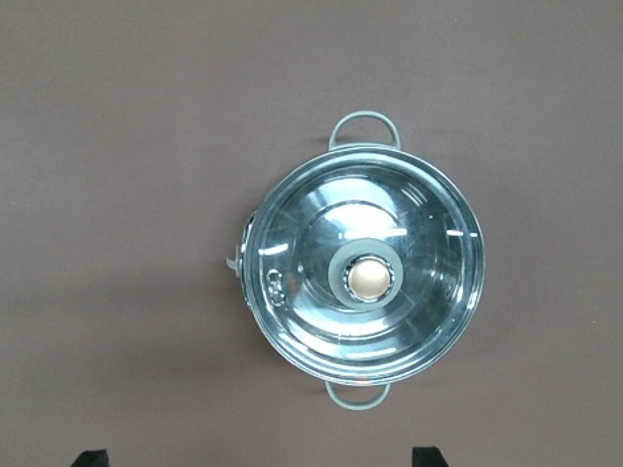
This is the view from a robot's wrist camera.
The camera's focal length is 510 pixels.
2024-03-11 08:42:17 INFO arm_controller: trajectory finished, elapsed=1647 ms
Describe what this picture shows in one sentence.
A round pot with a clear lid and two loop handles sits on a plain brown surface, seen from above, with two dark gripper tips at the bottom edge.

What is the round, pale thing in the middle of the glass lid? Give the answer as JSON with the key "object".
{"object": "lid knob"}

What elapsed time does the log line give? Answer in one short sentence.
The elapsed time was 1647 ms.

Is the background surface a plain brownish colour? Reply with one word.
Yes

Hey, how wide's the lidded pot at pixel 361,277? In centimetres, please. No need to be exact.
24 cm.

